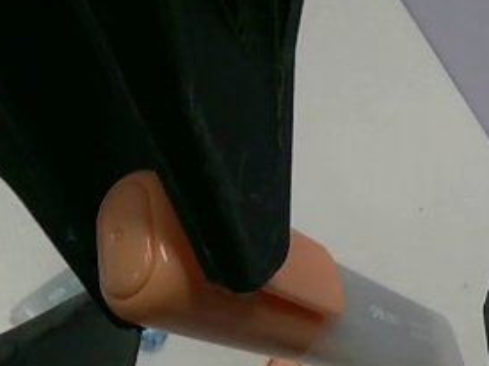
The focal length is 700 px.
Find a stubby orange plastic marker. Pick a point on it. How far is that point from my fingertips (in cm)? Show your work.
Where the fingertips would meet: at (309, 292), depth ≈ 14.9 cm
Stubby orange plastic marker: at (324, 315), depth ≈ 13.0 cm
Ahead = object depth − fingertip depth = 13.0 − 14.9 = -1.9 cm
Right of the fingertips ≈ 0.3 cm
Down from the fingertips ≈ 0.2 cm
Straight-line distance = √(ahead² + right² + down²) = √((-1.9)² + 0.3² + 0.2²) = 1.9 cm
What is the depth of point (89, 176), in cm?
10.9
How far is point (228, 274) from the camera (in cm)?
9.9
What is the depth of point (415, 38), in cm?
79.0
